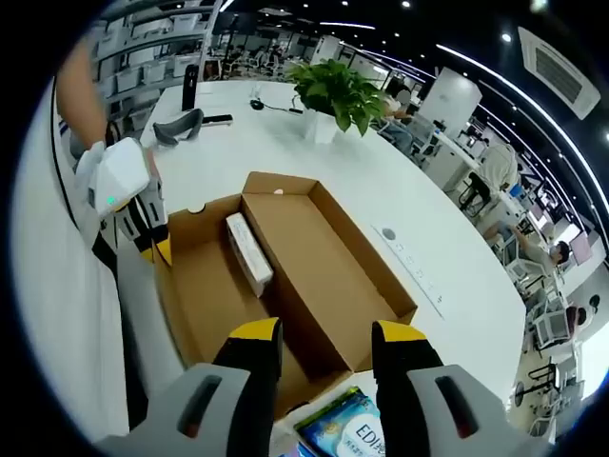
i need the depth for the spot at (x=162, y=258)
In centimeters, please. The spot at (x=162, y=258) sits about 21.7 centimeters away.
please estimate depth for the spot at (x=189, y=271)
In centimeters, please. 26.9 centimeters or so.
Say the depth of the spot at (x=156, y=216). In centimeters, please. 19.2 centimeters, roughly.
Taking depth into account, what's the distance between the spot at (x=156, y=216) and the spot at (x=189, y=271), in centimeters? approx 11.3 centimeters
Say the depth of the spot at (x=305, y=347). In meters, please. Roughly 0.254 meters.
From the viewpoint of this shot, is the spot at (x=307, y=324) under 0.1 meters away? No
